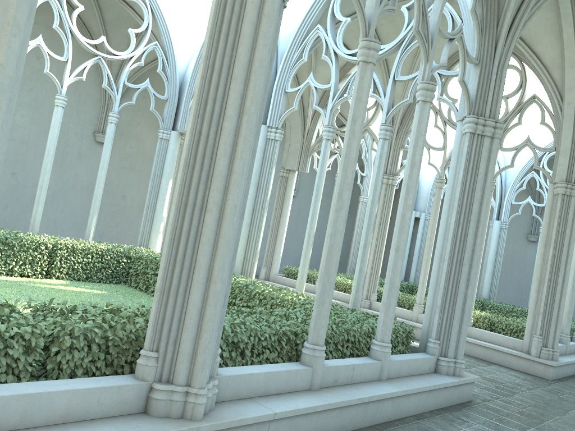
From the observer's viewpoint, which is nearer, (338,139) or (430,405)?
(430,405)

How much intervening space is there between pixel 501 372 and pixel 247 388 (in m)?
7.23

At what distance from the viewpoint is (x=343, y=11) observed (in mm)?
10620

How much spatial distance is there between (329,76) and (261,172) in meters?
6.53

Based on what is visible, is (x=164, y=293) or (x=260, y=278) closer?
(x=164, y=293)

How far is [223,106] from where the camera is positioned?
12.7 feet

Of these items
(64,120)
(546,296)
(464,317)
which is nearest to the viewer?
(464,317)

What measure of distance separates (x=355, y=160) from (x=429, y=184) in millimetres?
18292

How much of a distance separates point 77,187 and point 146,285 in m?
6.31

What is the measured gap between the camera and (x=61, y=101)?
36.6 ft

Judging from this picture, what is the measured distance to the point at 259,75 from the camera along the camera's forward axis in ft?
12.8

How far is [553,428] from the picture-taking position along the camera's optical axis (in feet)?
21.7

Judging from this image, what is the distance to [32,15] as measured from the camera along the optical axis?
2.97 m

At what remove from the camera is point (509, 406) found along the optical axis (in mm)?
7333

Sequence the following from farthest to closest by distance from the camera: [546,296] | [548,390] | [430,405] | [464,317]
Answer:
[546,296] > [548,390] > [464,317] > [430,405]

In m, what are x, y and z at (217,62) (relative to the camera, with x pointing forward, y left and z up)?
(3.86, 0.54, 1.19)

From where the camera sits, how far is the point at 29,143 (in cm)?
1473

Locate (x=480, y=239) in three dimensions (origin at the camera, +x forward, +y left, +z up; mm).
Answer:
(7144, -2775, -342)

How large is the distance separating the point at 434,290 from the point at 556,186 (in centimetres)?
513

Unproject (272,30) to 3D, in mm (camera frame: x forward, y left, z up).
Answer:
(3937, 122, 1467)

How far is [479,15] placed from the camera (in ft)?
23.6

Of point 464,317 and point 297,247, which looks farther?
point 297,247

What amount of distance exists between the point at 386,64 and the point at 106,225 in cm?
1030
